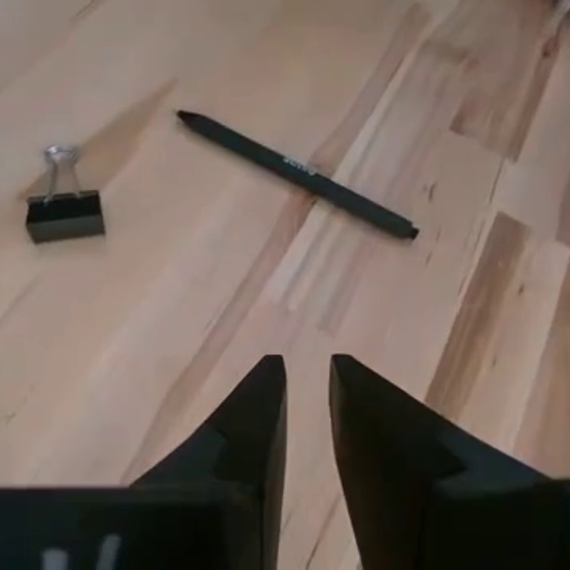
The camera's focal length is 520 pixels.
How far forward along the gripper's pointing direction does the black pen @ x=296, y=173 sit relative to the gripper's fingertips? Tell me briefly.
17.2 centimetres more.
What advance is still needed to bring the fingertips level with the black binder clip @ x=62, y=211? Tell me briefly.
Something like 13.3 centimetres.
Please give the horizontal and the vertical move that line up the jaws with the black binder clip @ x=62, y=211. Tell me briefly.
Slide 10.2 centimetres left and 0.5 centimetres up.
